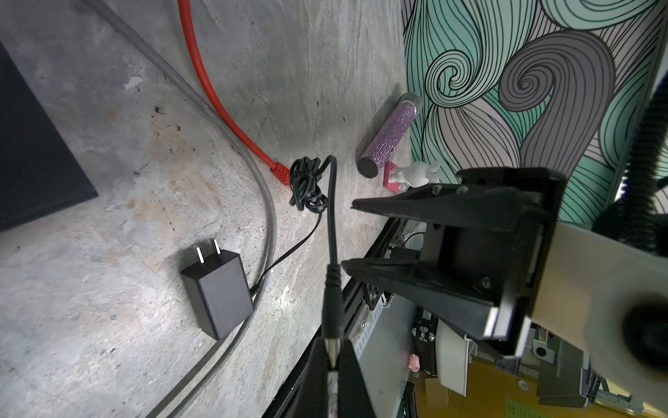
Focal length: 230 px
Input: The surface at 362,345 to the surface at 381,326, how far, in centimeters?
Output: 8.7 centimeters
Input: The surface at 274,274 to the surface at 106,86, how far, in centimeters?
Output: 17.8 centimeters
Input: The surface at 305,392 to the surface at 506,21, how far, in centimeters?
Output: 66.8 centimeters
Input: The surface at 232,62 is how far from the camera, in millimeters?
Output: 187 millimeters
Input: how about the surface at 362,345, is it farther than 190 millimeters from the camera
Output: yes
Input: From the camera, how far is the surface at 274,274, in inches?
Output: 9.4 inches
